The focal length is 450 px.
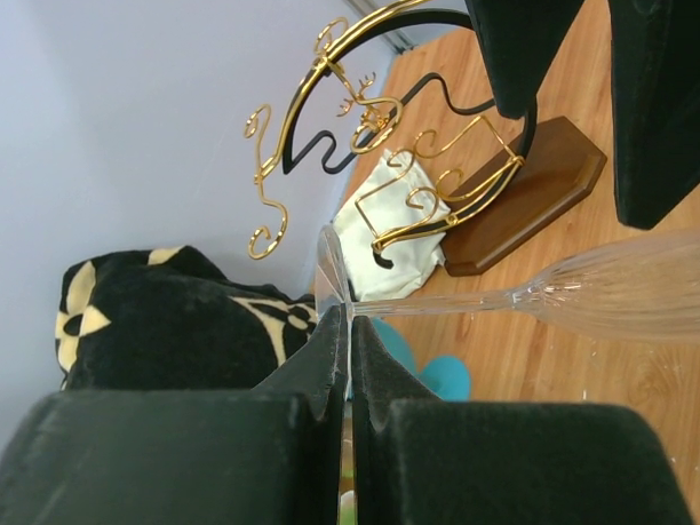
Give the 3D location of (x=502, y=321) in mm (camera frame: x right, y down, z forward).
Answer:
(167, 65, 486)

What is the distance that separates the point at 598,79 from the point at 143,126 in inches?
24.34

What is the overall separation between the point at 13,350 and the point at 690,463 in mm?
730

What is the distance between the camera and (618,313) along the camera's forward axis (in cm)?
16.2

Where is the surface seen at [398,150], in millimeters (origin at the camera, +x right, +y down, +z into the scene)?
(82, -188, 752)

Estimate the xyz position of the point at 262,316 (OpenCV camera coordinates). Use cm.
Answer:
(-10.4, 6.4, 53.4)

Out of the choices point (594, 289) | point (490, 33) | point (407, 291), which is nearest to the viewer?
point (594, 289)

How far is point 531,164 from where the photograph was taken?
0.527m

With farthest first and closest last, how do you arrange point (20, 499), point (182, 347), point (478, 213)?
point (478, 213) → point (182, 347) → point (20, 499)

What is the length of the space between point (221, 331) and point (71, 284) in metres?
0.238

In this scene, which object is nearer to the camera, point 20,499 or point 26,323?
point 20,499

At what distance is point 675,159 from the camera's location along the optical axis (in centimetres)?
12.1

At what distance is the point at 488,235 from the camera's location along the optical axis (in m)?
0.528

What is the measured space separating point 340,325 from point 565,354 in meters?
0.369

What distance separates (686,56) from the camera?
101mm

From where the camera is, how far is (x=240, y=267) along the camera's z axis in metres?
0.760

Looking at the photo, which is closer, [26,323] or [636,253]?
[636,253]

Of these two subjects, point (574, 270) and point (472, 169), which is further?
point (472, 169)

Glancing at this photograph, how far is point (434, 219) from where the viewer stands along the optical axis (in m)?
0.569

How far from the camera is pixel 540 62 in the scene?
19.9cm

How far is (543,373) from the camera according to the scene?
0.430 meters

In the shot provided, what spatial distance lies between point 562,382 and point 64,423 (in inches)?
17.76

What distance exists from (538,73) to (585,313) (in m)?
0.112
